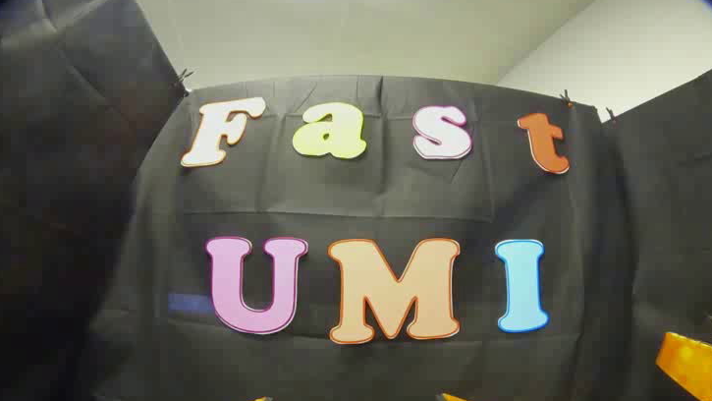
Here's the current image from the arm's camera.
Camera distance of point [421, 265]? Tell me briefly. Maybe 74.1 cm.
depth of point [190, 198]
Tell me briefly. Estimated at 87.3 cm.
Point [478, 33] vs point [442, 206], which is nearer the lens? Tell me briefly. Point [442, 206] is nearer the lens.
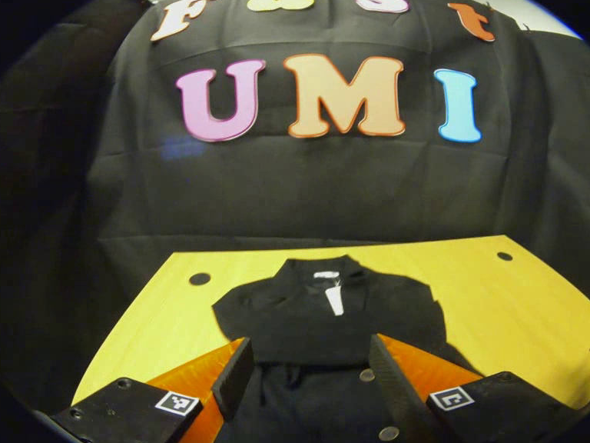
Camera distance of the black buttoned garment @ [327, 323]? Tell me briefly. Maybe 33.2 cm.
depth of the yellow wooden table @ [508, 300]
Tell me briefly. Estimated at 32.5 cm.
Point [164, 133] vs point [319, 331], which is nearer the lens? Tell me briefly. Point [319, 331] is nearer the lens.
